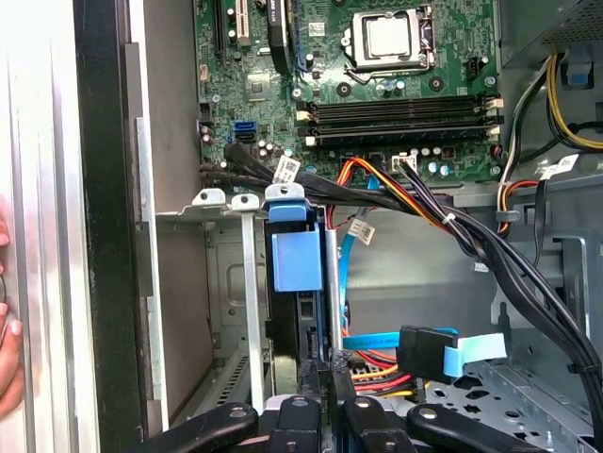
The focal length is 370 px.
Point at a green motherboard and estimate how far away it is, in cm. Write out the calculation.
Pixel: (243, 89)
Edges: (198, 91), (497, 91)
Apparent size = 497 − 198 = 299 px
Real size ≈ 24.4 cm
Depth = focal length × real size / apparent size = 370 × 24.4 / 299 = 30.2 cm
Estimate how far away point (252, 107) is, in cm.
30.7
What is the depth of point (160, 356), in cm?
15.8
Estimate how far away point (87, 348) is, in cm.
33.5
